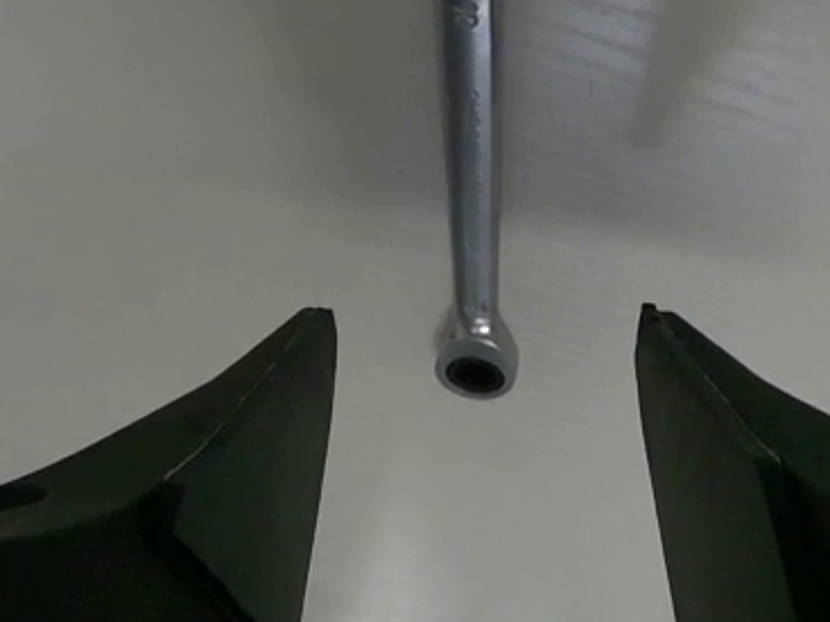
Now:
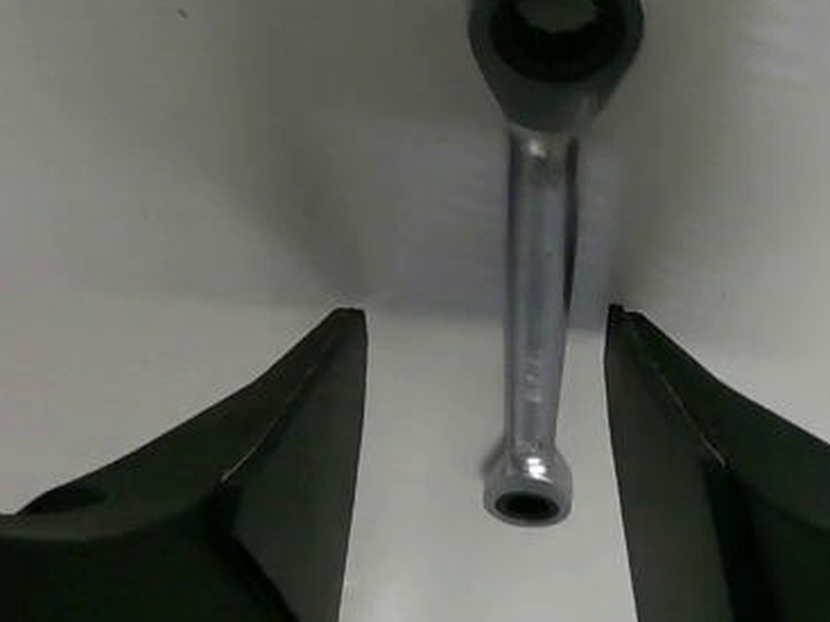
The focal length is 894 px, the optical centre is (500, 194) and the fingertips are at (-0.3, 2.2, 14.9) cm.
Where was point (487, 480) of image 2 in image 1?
[437, 347]
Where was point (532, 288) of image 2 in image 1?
[469, 132]
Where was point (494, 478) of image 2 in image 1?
[443, 343]
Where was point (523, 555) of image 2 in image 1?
[472, 427]
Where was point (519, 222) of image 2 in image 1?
[454, 61]
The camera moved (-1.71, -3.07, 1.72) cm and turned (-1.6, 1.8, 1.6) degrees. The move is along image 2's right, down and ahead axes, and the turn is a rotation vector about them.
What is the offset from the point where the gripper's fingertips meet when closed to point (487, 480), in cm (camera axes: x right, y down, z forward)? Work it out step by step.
Match in image 1: (437, 347)
Lens distortion: small
Without the rotation = (437, 347) rotated by (1.6, -1.8, -1.6) degrees = (413, 324)
Parallax in y = 324 - 480 = -156 px
Pixels from centre = 324 - 194 = 130 px
Depth = (focal length * move down - pixels from centre * move ahead) / parallax = (894 * (-3.07) - 130 * 1.72) / (-156) = (-2744.58 - 223.6) / (-156) = -2968.18 / (-156) = 19.0 cm
Right of the camera = (x - centre x) * depth / focal length = (487 - 500) * 19.0 / 894 = -0.3 cm
Down from the camera = (y - centre y) * depth / focal length = (480 - 194) * 19.0 / 894 = 6.1 cm
Offset = (right, down, depth) - fingertips = (-0.3, 6.1, 19.0) - (-0.3, 2.2, 14.9) = (0.0, 3.9, 4.1) cm
Between the fingers? no
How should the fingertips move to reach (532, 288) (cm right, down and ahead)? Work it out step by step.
Match in image 1: (469, 132)
Lens distortion: small
Without the rotation = (469, 132) rotated by (1.6, -1.8, -1.6) degrees = (439, 108)
Parallax in y = 108 - 288 = -180 px
Pixels from centre = 108 - 194 = -86 px
Depth = (focal length * move down - pixels from centre * move ahead) / parallax = (894 * (-3.07) - (-86) * 1.72) / (-180) = (-2744.58 - (-147.92)) / (-180) = -2596.66 / (-180) = 14.4 cm
Right of the camera = (x - centre x) * depth / focal length = (532 - 500) * 14.4 / 894 = 0.5 cm
Down from the camera = (y - centre y) * depth / focal length = (288 - 194) * 14.4 / 894 = 1.5 cm
Offset = (right, down, depth) - fingertips = (0.5, 1.5, 14.4) - (-0.3, 2.2, 14.9) = (0.8, -0.7, -0.5) cm
Between the fingers? yes
